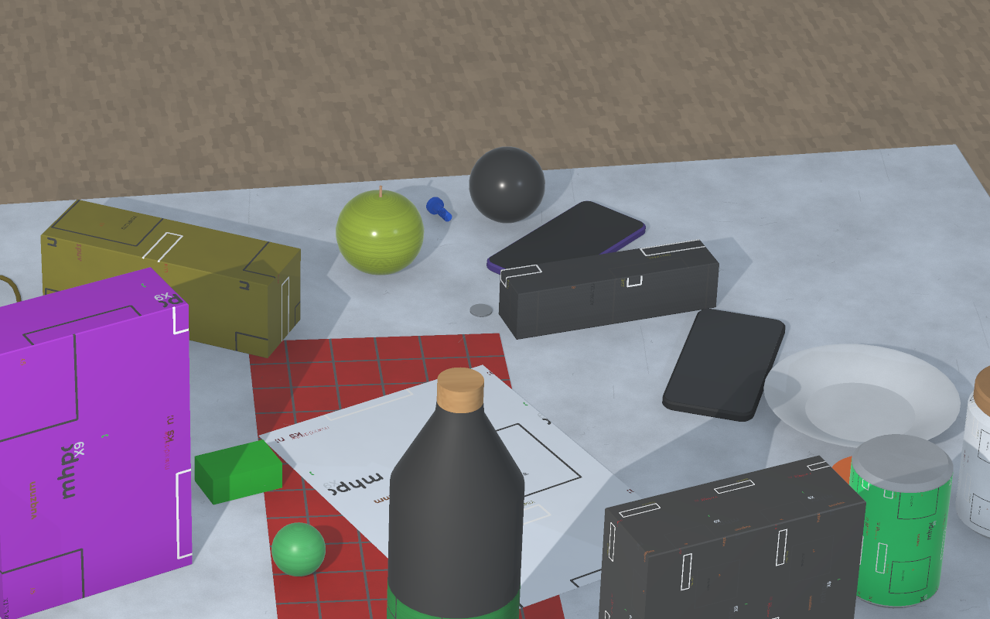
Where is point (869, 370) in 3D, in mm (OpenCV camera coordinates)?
(305, 49, 2794)

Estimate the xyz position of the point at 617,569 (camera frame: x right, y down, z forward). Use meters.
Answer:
(0.080, 0.169, 2.234)

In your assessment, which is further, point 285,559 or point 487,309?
point 487,309

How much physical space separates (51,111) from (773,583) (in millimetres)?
3026

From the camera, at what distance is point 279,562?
251.9 cm

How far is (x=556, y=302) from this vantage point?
2.83 meters

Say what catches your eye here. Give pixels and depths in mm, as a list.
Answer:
- bolt [438, 208]: 3000 mm
- can [901, 518]: 2481 mm

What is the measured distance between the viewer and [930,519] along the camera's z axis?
2.49 m

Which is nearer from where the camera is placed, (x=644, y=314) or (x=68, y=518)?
(x=68, y=518)

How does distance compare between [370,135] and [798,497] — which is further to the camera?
[370,135]

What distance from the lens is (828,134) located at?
5.13 metres

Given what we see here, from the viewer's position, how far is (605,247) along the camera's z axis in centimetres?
295.5

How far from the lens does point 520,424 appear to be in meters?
2.72

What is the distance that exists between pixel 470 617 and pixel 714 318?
68.1cm

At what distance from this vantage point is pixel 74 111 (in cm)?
511.7

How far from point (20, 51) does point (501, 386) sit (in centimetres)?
265.4

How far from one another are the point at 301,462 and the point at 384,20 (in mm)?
2807

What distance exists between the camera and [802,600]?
2.27 metres
